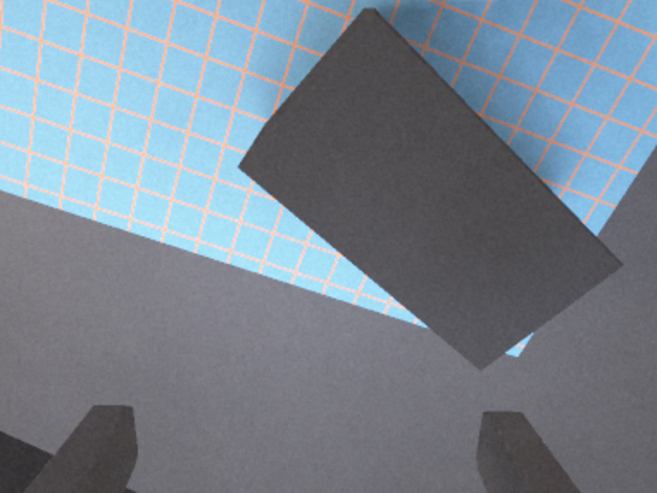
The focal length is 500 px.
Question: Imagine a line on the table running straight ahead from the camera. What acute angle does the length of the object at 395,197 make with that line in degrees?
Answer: 50

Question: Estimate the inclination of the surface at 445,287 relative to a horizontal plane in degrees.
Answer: 0

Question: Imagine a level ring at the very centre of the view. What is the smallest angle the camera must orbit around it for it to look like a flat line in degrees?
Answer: 64

